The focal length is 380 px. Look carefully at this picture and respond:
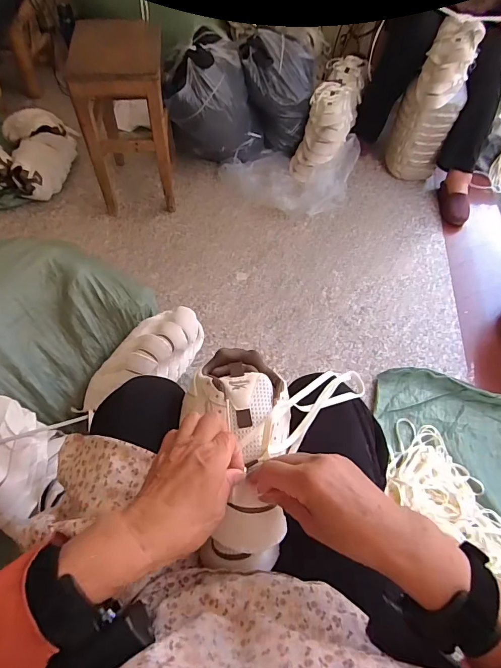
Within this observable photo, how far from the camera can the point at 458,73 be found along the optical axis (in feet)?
3.811

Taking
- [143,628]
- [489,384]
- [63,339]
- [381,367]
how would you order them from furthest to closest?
[489,384], [381,367], [63,339], [143,628]

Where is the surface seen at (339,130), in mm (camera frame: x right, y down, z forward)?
(305, -698, 1314)

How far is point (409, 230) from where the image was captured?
1302 millimetres

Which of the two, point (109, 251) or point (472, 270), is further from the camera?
point (472, 270)

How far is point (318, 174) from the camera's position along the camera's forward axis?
4.110 feet

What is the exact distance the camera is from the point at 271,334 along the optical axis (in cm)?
101.8

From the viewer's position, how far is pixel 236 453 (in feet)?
1.203

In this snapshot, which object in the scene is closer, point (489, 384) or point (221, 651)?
point (221, 651)

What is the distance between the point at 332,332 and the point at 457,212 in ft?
2.221

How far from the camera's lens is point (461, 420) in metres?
0.908

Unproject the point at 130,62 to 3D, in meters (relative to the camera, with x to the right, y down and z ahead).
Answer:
(-0.287, -0.651, 0.919)

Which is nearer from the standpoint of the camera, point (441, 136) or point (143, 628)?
point (143, 628)

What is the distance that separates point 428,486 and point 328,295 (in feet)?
1.813

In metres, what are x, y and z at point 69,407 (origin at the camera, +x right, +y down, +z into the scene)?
(-0.385, 0.157, 0.818)

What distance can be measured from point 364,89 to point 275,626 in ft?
5.431

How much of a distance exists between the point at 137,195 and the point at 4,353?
76.9cm

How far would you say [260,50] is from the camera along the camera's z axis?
49.97 inches

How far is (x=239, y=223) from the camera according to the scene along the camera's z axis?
1259 millimetres

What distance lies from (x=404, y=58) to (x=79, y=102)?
106.0 centimetres

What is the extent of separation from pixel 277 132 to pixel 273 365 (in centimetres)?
95.0

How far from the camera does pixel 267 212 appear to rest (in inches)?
50.80

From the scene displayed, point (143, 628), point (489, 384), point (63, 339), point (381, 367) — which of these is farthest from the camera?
point (489, 384)
